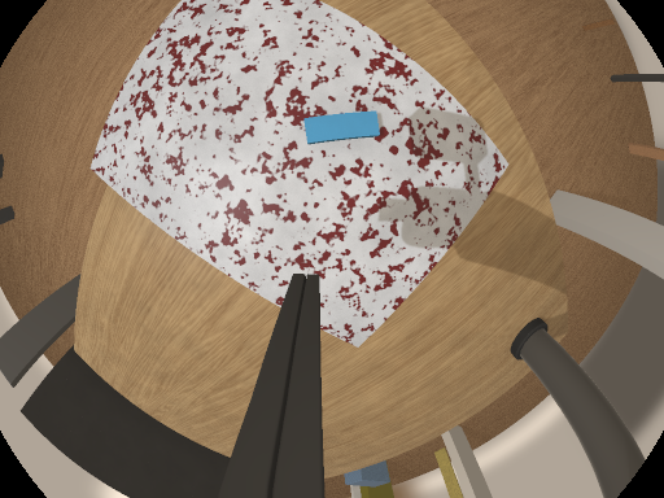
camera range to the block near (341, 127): 17.9 cm
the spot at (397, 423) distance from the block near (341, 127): 51.5 cm
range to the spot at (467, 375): 33.7 cm
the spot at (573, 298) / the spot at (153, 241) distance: 261.4 cm
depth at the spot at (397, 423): 37.7 cm
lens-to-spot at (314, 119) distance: 17.5 cm
